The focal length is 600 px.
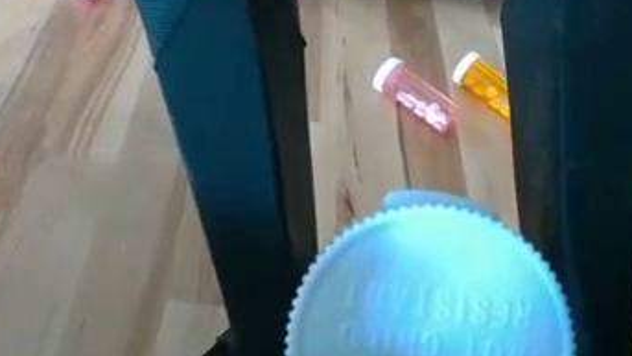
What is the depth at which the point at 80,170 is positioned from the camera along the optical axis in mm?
344

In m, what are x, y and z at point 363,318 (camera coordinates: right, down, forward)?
(0.005, 0.015, 0.062)

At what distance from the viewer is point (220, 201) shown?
70 millimetres

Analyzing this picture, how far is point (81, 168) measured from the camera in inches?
13.61

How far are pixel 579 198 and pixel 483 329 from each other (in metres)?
0.020

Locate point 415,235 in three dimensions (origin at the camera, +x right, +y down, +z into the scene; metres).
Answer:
(0.011, 0.006, 0.062)

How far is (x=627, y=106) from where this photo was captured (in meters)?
0.066

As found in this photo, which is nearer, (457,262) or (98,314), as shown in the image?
(457,262)

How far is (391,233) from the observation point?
0.063 meters

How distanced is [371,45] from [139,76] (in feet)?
0.586

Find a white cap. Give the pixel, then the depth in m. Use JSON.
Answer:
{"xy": [426, 347], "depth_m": 0.060}

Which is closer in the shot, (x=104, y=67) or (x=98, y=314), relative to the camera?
(x=98, y=314)

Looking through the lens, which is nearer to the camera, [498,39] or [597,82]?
[597,82]

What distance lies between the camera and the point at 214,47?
67mm

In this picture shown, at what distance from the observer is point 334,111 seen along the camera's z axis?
413 mm

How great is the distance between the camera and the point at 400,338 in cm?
6.1

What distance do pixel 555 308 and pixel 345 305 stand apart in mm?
21
